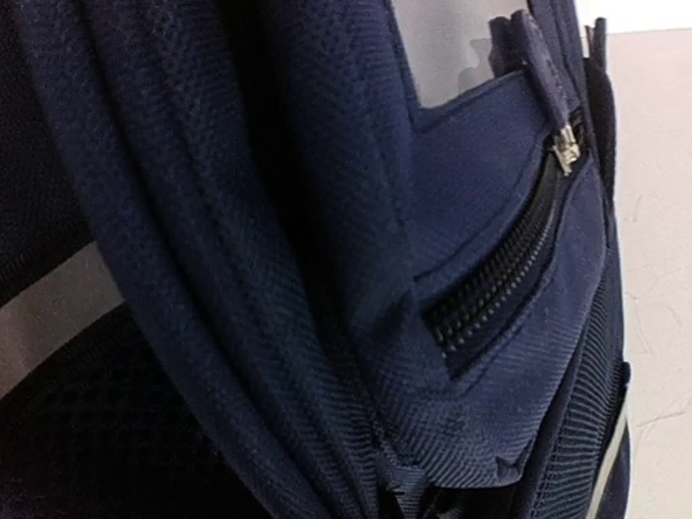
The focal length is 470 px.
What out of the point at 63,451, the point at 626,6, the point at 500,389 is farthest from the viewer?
the point at 626,6

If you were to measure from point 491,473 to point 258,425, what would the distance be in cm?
6.5

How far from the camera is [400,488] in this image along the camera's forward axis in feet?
0.27

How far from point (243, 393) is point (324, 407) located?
1.3 centimetres

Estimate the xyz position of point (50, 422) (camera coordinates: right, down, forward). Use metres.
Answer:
(-0.051, 0.028, 0.066)

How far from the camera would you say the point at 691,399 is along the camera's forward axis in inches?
22.13

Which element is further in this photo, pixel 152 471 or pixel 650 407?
pixel 650 407

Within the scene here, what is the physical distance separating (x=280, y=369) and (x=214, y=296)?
0.048 feet

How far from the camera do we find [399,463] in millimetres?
84

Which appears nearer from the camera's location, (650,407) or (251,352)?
(251,352)

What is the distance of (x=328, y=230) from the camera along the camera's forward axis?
0.07 m

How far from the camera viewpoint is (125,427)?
0.07 meters

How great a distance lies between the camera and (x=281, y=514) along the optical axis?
6.7 centimetres

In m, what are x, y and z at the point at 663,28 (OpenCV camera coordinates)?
(0.522, -0.388, 0.582)

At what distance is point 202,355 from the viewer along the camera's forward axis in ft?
0.21

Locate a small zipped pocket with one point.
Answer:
(507, 280)

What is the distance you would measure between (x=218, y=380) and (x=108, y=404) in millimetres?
24

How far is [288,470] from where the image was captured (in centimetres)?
6.9
